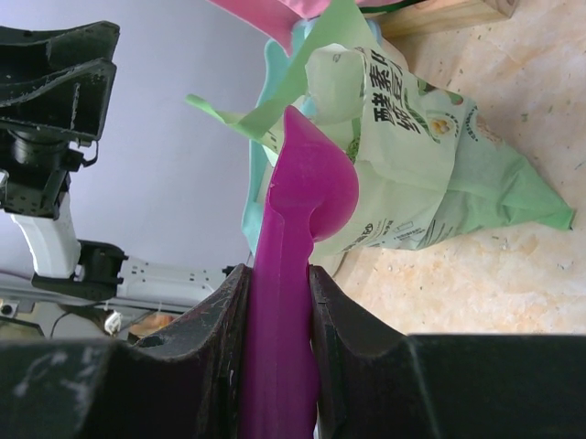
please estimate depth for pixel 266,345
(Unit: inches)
~4.2in

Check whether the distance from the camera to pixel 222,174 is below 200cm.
yes

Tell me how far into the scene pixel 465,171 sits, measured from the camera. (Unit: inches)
~12.6in

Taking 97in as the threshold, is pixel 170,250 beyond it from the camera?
no

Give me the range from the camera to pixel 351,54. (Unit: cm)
~25.2cm

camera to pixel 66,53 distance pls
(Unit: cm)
~30.7cm

